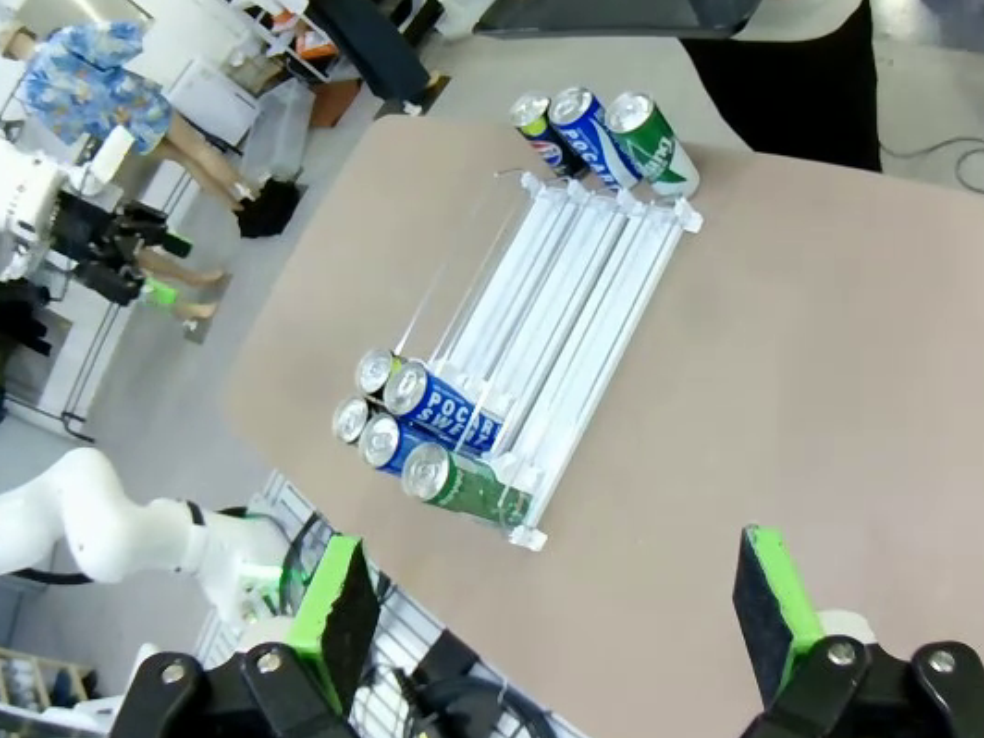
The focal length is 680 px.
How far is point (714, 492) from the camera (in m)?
0.570
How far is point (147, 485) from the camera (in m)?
2.842
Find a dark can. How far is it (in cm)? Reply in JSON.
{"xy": [417, 396], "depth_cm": 60.1}
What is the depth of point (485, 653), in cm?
61.7
